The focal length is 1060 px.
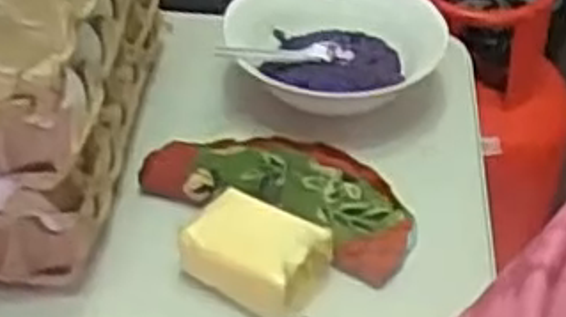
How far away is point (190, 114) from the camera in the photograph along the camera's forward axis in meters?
0.880

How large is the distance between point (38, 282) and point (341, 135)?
0.254m

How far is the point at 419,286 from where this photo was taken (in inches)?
28.16

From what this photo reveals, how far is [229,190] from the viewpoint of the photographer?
0.712 metres

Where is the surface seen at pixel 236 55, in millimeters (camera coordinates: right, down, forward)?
(-34, -77, 804)

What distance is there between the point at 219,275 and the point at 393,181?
168 mm

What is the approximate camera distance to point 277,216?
698 mm

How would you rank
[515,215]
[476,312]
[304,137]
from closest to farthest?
[476,312]
[304,137]
[515,215]

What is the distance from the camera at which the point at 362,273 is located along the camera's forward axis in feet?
2.339

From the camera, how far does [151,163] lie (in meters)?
0.762

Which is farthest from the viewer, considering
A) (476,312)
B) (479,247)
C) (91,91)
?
(479,247)

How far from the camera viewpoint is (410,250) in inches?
28.46

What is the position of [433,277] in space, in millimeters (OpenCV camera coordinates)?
(103, 81, 720)

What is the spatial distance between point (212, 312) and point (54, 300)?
0.326 ft

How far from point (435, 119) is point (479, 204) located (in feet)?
0.340

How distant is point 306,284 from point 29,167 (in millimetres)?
191

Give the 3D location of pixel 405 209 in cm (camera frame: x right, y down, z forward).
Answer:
(8.8, 3.7, 75.9)

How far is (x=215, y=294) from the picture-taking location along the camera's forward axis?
0.698 metres

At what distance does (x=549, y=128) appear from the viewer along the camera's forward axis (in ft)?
4.870

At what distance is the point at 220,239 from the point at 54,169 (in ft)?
0.375

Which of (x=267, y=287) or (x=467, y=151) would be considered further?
(x=467, y=151)
